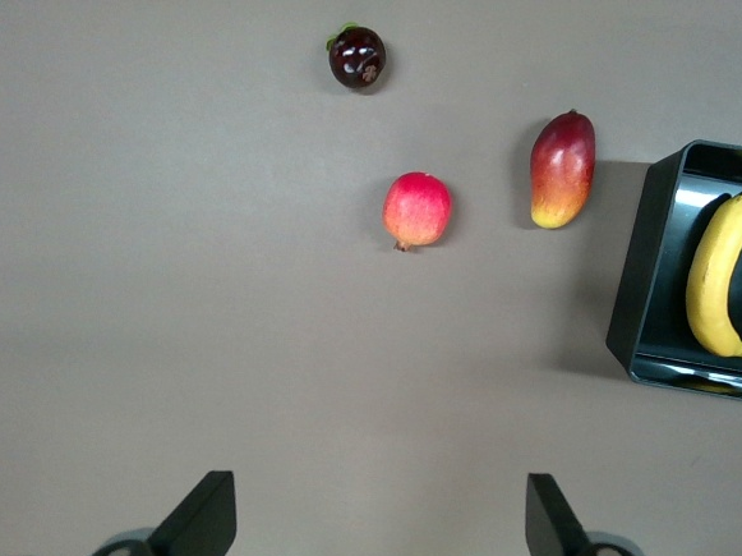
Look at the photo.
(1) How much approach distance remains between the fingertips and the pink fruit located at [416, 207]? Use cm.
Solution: about 36.3 centimetres
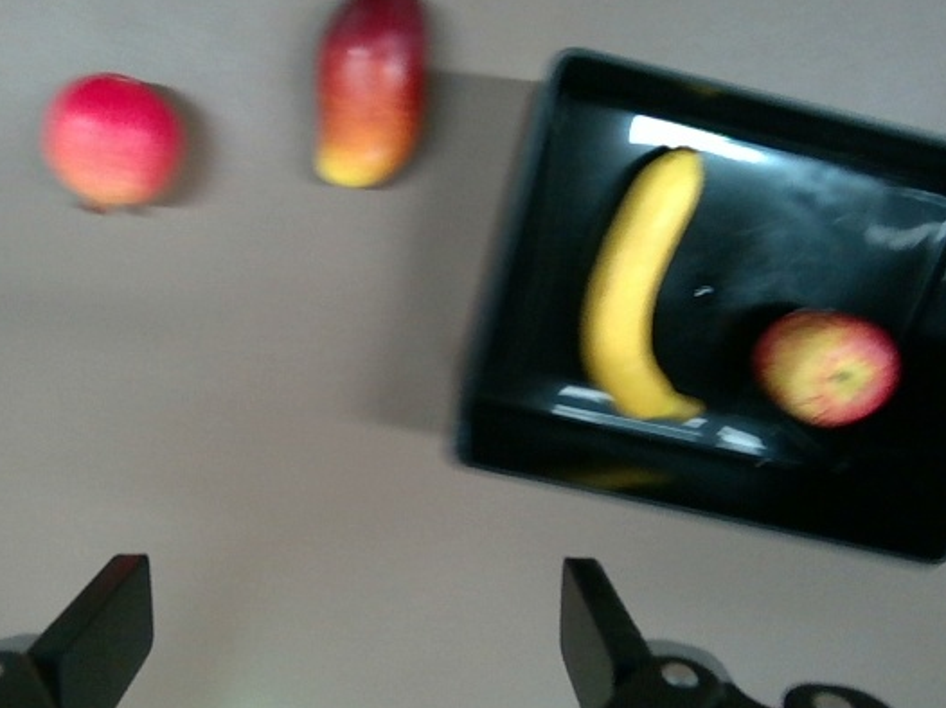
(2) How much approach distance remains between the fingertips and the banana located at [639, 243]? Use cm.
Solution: about 28.0 centimetres
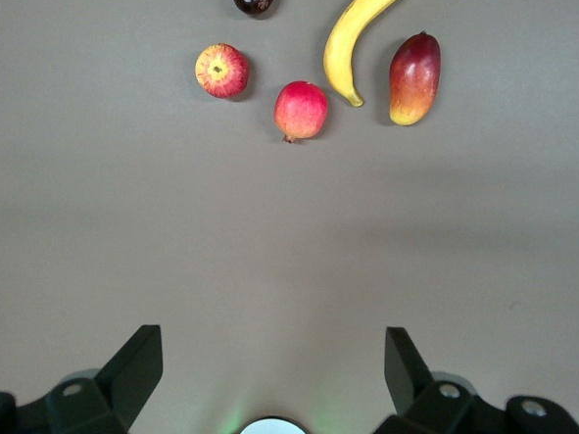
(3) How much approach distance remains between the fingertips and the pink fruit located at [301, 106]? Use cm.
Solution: about 35.7 centimetres
